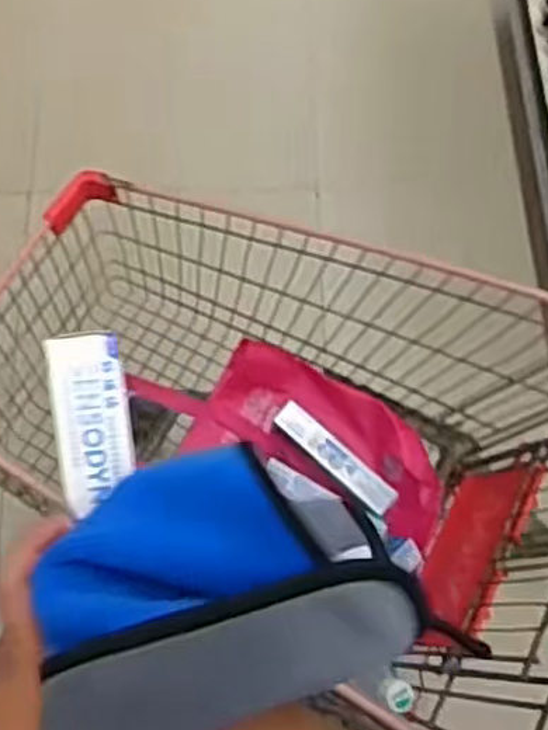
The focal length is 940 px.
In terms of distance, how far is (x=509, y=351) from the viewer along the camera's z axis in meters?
1.04

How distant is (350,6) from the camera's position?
1816mm

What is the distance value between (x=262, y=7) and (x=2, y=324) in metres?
1.22

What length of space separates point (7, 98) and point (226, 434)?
1018 millimetres

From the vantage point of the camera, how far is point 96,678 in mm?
413

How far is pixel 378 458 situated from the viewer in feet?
3.93

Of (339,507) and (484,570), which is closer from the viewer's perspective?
(339,507)

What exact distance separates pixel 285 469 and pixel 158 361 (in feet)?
0.81

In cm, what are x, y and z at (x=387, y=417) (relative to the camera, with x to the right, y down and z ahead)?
(14.3, 6.7, 120.1)

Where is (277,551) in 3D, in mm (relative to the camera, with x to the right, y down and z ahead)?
(1, 86, 434)

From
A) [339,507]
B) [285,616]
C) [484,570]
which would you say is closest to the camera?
[285,616]

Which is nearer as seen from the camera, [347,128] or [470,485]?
[470,485]

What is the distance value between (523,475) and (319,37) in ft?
3.92

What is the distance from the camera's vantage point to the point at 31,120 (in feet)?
5.99

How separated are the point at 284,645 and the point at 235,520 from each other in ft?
0.21

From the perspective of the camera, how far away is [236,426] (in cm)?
122.5

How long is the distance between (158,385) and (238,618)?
0.85 metres

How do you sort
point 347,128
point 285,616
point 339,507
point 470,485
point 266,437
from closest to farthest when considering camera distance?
point 285,616 < point 339,507 < point 470,485 < point 266,437 < point 347,128

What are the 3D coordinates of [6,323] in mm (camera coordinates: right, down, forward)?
(-303, -47, 1054)

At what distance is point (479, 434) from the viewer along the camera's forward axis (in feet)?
4.00

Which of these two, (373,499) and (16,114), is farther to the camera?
(16,114)

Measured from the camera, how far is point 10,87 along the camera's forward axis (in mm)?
1888

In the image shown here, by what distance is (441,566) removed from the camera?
1.05 metres
